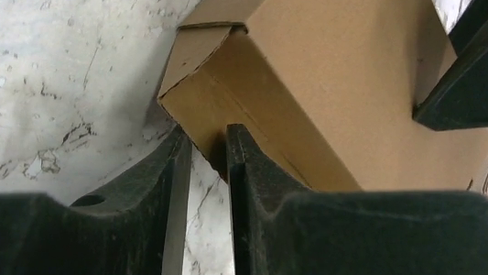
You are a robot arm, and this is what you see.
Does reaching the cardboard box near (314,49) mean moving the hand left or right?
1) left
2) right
2
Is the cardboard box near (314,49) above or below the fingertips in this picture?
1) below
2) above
2
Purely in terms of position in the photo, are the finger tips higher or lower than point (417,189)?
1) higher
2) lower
1
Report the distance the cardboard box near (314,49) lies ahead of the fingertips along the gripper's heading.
0.014 m.
